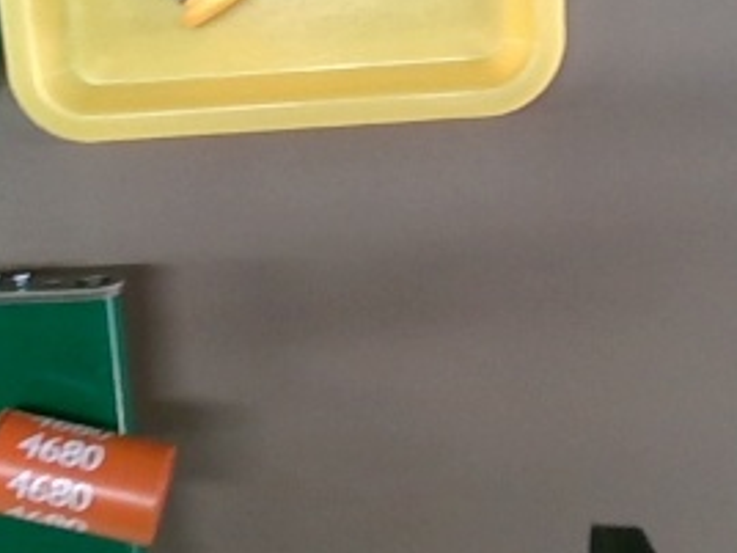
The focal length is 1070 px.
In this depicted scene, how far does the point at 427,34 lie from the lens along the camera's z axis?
1.696 ft

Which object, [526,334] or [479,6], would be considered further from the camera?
[526,334]

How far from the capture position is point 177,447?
58.0cm

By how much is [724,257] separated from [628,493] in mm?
139

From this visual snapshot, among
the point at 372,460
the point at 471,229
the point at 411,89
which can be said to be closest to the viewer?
the point at 411,89

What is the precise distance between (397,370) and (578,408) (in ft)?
0.323

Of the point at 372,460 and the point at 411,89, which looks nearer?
the point at 411,89

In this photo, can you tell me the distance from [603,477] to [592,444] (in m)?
0.020

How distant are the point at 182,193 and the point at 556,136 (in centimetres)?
19.1

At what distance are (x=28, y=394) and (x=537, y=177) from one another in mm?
268

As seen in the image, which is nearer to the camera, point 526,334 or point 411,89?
point 411,89

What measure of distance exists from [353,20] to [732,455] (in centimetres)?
30.6

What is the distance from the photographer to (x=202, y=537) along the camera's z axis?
595mm

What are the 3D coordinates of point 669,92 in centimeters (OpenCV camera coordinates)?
(15.0, -9.2, 52.4)

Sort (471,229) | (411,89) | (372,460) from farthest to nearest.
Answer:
(372,460)
(471,229)
(411,89)

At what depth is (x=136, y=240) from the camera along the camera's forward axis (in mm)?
547

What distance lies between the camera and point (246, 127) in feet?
1.670

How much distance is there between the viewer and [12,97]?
52.6cm

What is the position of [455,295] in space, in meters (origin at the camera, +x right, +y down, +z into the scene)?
(0.045, 0.009, 0.555)

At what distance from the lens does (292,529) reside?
594mm

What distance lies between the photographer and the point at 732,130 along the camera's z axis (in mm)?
530

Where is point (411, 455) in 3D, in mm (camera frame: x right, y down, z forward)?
(23, 94, 581)

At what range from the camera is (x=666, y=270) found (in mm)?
552
